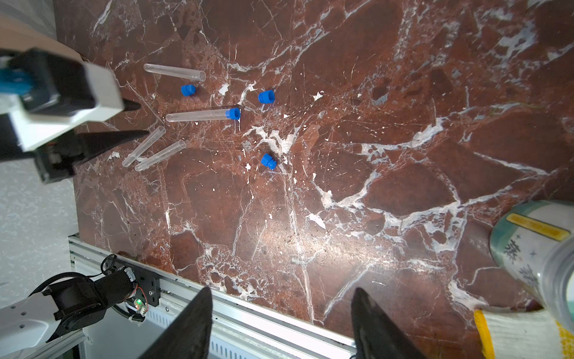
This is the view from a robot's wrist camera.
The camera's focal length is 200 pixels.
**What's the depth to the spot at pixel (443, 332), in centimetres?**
23.6 centimetres

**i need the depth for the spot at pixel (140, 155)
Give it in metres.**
0.433 metres

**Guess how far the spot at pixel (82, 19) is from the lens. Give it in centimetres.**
47.1 centimetres

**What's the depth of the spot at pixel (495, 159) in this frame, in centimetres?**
20.3 centimetres

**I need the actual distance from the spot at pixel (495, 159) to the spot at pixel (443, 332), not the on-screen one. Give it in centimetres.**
19.0 centimetres

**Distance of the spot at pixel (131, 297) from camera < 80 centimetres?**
yes

